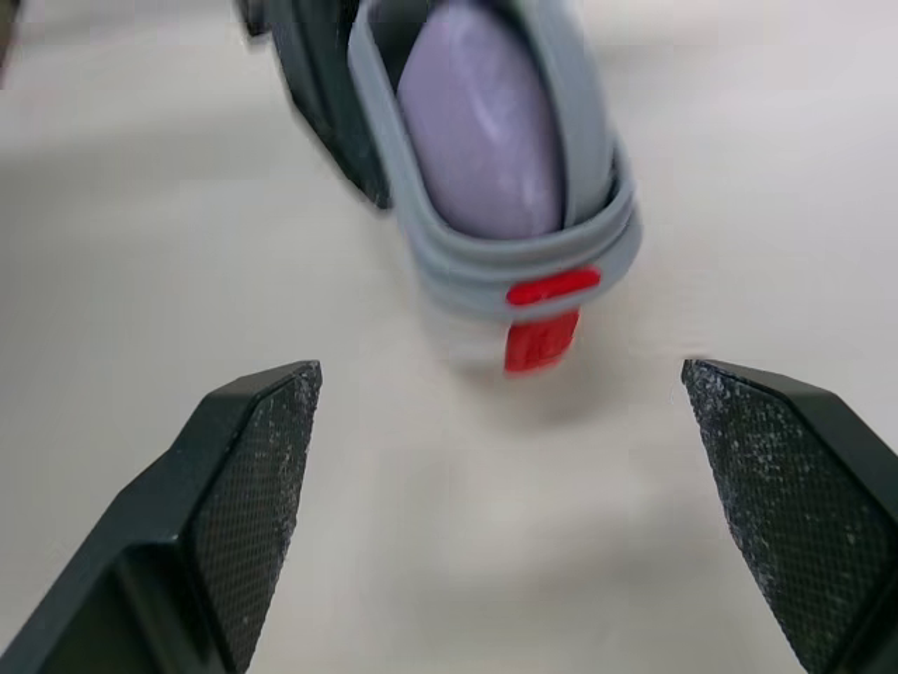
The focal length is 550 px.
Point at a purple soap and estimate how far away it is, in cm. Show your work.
Pixel: (474, 106)
Opposite edges: (412, 145), (548, 100)
Span in pixels = sqrt((548 - 412)**2 + (145 - 100)**2) = 143 px
Real span ~ 2.8 cm
Distance = focal length * real span / span in pixels = 550 * 2.8 / 143 = 10.8 cm
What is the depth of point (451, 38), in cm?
10.5
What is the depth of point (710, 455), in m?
0.096
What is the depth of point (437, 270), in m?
0.110
